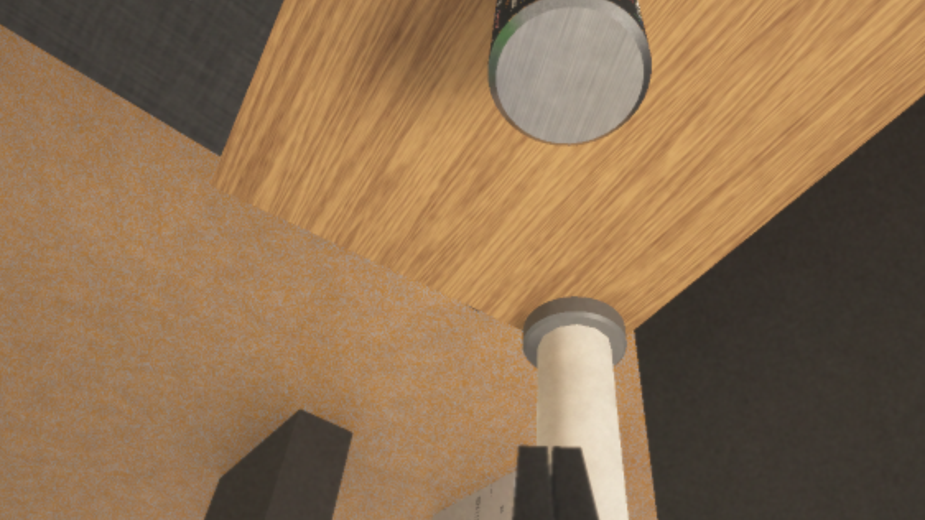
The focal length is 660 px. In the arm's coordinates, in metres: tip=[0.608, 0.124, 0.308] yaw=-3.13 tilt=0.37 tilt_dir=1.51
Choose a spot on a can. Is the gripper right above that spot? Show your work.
Can: at (568, 35)
Where the gripper would land: (547, 34)
Gap right in the picture ≈ 0.009 m
Gap up in the picture ≈ 0.000 m
Picture right, in the arm's axes = (cos(yaw), sin(yaw)) = (cos(-3.13), sin(-3.13)) = (-1.000, -0.012)
Picture up, in the arm's axes = (-sin(yaw), cos(yaw)) = (0.012, -1.000)
Move = gap right × picture right + gap up × picture up = 0.009 × (-1.000, -0.012) + 0.000 × (0.012, -1.000) = (-0.009, 0.000) m
Target = tip + move = (0.608, 0.124) + (-0.009, 0.000) = (0.599, 0.124) m
Length of the move = √((-0.009)² + 0.000²) = 0.009 m
Lined up (within 0.02 m)? 0.009 < 0.02, so yes
